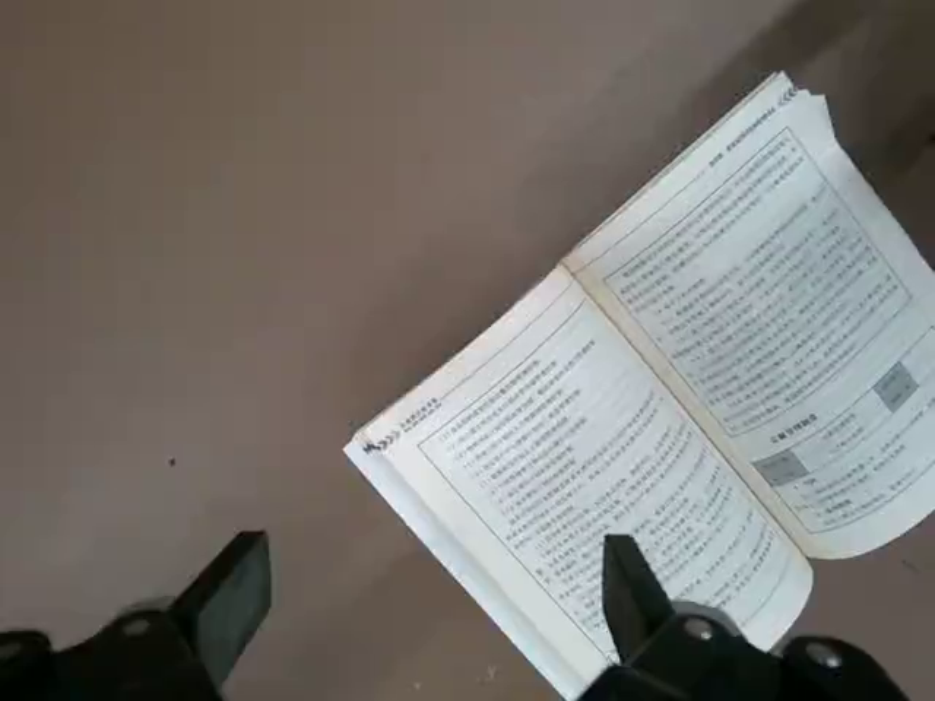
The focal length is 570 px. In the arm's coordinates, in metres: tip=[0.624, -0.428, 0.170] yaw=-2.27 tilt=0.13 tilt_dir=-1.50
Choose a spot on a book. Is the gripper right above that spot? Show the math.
Book: at (687, 409)
Spot straight below the gripper: (432, 447)
Error right in the image ≈ 0.145 m
Error up in the image ≈ 0.016 m
Image right, in the arm's axes = (cos(yaw), sin(yaw)) = (cos(-2.27), sin(-2.27)) = (-0.644, -0.765)
Image up, in the arm's axes = (-sin(yaw), cos(yaw)) = (0.765, -0.644)
Move = error right × image right + error up × image up = 0.145 × (-0.644, -0.765) + 0.016 × (0.765, -0.644) = (-0.081, -0.121) m
Target = tip + move = (0.624, -0.428) + (-0.081, -0.121) = (0.543, -0.549) m
Length of the move = √((-0.081)² + (-0.121)²) = 0.146 m
Lined up (within 0.02 m)? 0.146 ≥ 0.02, so no
